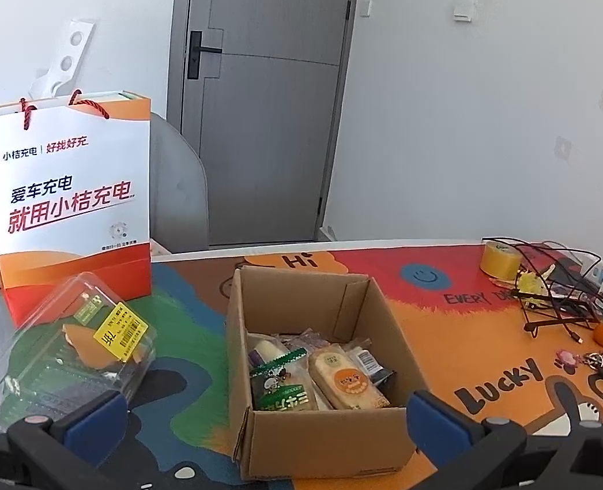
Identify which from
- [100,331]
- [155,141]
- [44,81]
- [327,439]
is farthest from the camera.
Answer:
[44,81]

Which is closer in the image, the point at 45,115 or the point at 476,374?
the point at 45,115

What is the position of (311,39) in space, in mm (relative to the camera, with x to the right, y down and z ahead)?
(65, -1028, 1971)

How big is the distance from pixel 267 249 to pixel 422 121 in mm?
1118

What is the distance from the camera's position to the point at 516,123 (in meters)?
1.152

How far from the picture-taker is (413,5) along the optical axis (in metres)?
1.537

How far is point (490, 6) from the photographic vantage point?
116.4 cm

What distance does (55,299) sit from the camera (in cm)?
34.8

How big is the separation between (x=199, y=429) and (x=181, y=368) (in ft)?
0.295

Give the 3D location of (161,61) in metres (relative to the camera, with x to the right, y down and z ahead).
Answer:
(-0.613, -0.848, 1.757)

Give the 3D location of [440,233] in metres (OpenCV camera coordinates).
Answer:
(0.513, -0.051, 1.528)

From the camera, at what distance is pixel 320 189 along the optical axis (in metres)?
2.373

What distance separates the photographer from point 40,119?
381 mm

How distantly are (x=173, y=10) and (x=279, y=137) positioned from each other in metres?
0.837

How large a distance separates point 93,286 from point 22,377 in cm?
13.2

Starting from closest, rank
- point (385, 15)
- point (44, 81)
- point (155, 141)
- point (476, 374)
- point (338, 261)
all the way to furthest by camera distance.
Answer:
point (476, 374) < point (338, 261) < point (155, 141) < point (44, 81) < point (385, 15)

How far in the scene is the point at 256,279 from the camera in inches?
18.11

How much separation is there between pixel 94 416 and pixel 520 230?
129.4cm

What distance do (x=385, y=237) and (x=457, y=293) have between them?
1198mm

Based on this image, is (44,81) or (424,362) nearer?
(424,362)

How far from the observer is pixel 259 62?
193.5 cm

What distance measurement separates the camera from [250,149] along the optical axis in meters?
2.116

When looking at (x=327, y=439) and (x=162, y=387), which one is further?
(x=162, y=387)
